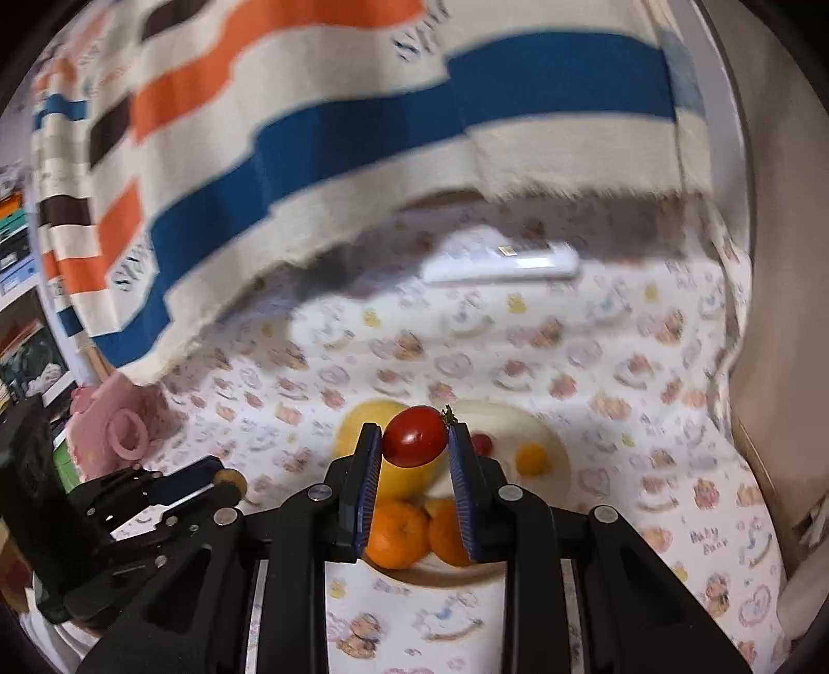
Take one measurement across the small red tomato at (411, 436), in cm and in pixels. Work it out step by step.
Physical span ≈ 2.3 cm
Edge pixels: (400, 412), (425, 463)
Apparent span = √((425 − 400)² + (463 − 412)²) = 57 px
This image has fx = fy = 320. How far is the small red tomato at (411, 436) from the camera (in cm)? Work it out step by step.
Distance from the camera = focal length × physical span ÷ apparent span = 320 × 2.3 ÷ 57 = 12.9 cm
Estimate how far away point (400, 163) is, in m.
0.247
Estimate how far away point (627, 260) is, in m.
0.235
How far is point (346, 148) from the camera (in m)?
0.198
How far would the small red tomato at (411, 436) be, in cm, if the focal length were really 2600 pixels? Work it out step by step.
Distance from the camera = focal length × physical span ÷ apparent span = 2600 × 2.3 ÷ 57 = 104.9 cm
